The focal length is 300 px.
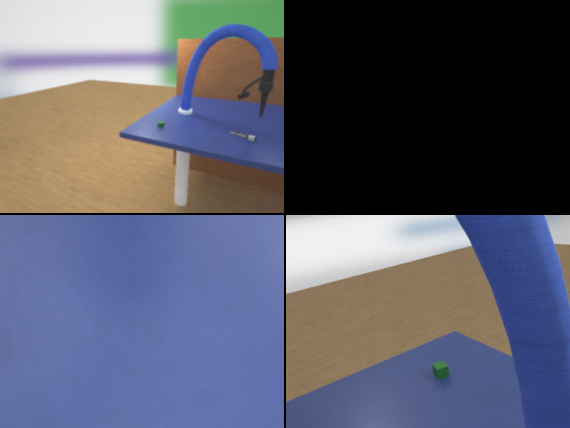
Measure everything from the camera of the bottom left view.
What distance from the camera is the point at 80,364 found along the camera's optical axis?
19.0 centimetres

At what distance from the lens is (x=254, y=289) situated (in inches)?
6.89

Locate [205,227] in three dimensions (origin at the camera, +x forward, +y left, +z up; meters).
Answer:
(0.162, -0.032, 0.048)

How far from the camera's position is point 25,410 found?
0.202m

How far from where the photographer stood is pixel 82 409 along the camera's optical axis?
20.3cm

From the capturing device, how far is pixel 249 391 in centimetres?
20.1

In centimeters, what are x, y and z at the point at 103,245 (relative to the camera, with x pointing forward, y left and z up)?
(16.3, 2.1, 4.0)

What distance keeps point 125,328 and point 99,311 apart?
0.019 metres

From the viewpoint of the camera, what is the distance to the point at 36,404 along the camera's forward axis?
20.1 cm

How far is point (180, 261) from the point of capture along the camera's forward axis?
168mm

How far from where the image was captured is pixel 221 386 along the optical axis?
0.199 meters

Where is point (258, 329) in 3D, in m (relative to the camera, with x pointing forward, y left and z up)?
(0.184, -0.068, -0.005)

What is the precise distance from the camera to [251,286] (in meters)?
0.174
